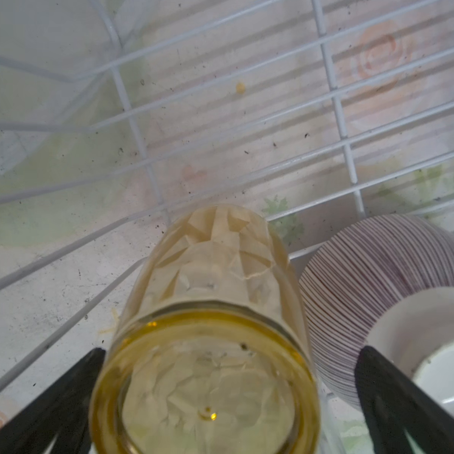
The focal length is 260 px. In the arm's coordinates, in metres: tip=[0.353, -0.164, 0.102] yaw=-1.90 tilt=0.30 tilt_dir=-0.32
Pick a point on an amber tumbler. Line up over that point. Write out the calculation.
Amber tumbler: at (206, 334)
Spot straight below the gripper: (231, 366)
Gap right in the picture ≈ -0.006 m
Gap up in the picture ≈ 0.029 m
Picture right, in the arm's axes = (cos(yaw), sin(yaw)) = (cos(-1.90), sin(-1.90)) = (-0.323, -0.946)
Picture up, in the arm's axes = (-sin(yaw), cos(yaw)) = (0.946, -0.323)
Move = gap right × picture right + gap up × picture up = -0.006 × (-0.323, -0.946) + 0.029 × (0.946, -0.323) = (0.029, -0.004) m
Target = tip + move = (0.353, -0.164) + (0.029, -0.004) = (0.382, -0.168) m
Length of the move = √(0.029² + (-0.004)²) = 0.029 m
Lined up before the move (within 0.02 m)? 0.029 ≥ 0.02, so no
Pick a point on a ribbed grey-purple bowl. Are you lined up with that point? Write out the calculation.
Ribbed grey-purple bowl: at (391, 283)
Spot straight below the gripper: (231, 366)
Gap right in the picture ≈ 0.073 m
Gap up in the picture ≈ 0.019 m
Picture right, in the arm's axes = (cos(yaw), sin(yaw)) = (cos(-1.90), sin(-1.90)) = (-0.323, -0.946)
Picture up, in the arm's axes = (-sin(yaw), cos(yaw)) = (0.946, -0.323)
Move = gap right × picture right + gap up × picture up = 0.073 × (-0.323, -0.946) + 0.019 × (0.946, -0.323) = (-0.006, -0.075) m
Target = tip + move = (0.353, -0.164) + (-0.006, -0.075) = (0.347, -0.239) m
Length of the move = √((-0.006)² + (-0.075)²) = 0.075 m
Lined up (within 0.02 m)? 0.075 ≥ 0.02, so no
